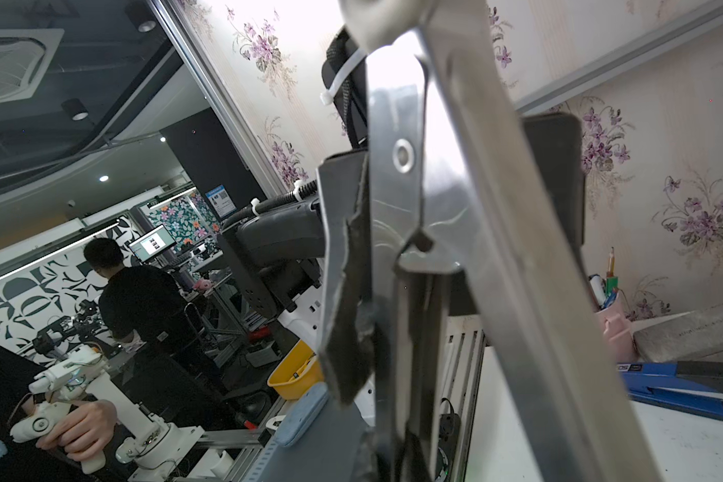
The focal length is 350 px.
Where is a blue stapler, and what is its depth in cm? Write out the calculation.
Location: (699, 388)
Edge pixels: (687, 412), (699, 361)
Size in pixels = sqrt((699 - 687)^2 + (412 - 361)^2) = 52 px
Real size ≈ 6.3 cm
Distance from the camera = focal length * real size / size in pixels = 350 * 6.3 / 52 = 42.4 cm
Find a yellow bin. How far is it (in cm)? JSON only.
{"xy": [291, 388], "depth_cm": 86.7}
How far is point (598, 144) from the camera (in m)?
0.544
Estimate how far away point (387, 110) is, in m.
0.073
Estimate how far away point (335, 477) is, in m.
0.633
